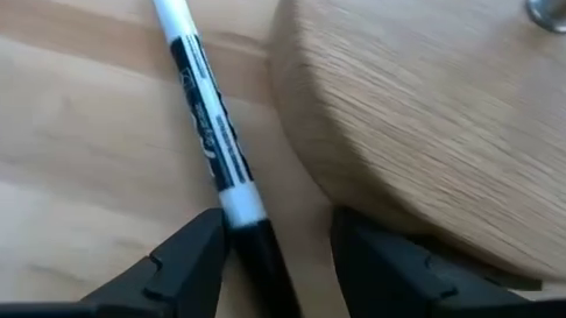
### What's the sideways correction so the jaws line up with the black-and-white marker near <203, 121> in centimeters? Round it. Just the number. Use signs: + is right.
-2

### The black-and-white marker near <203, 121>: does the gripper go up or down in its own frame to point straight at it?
up

